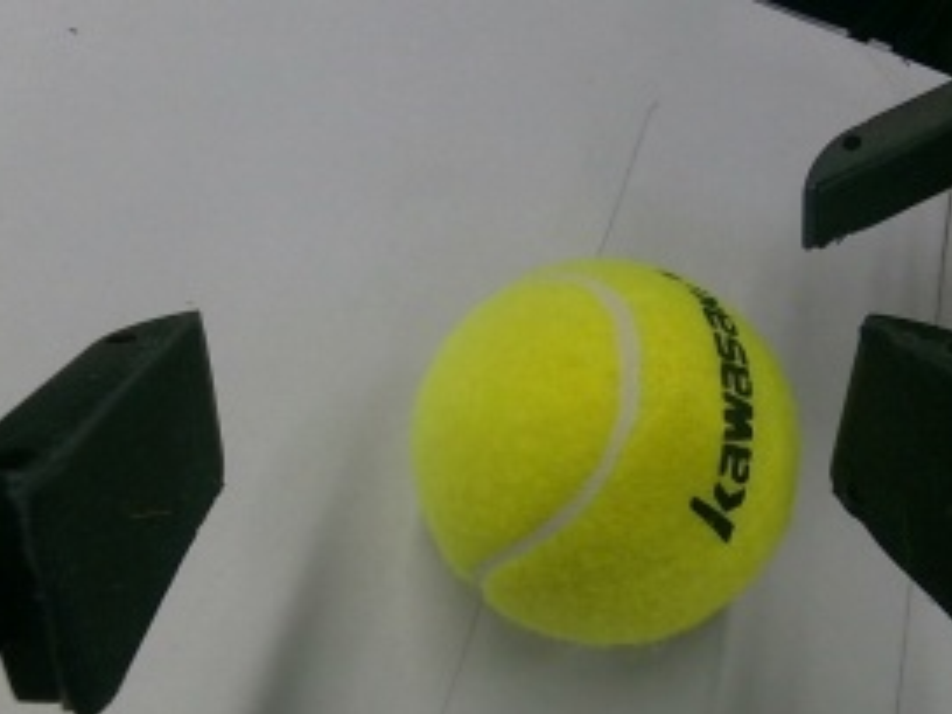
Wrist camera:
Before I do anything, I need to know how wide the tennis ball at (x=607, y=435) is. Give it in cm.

~6.0 cm

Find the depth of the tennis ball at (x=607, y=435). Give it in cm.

~10.7 cm

